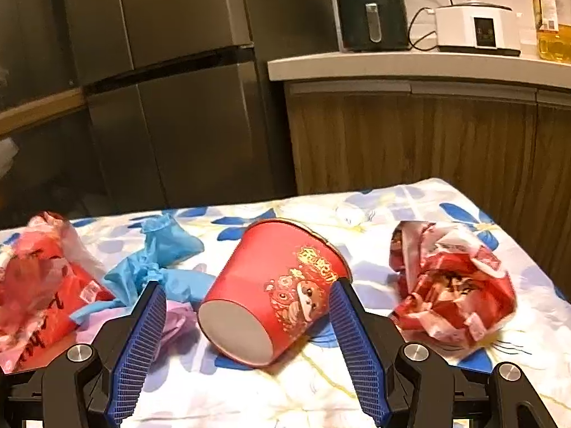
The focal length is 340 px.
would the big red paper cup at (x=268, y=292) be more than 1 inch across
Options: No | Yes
Yes
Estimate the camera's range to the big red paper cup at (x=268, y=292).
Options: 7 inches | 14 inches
7 inches
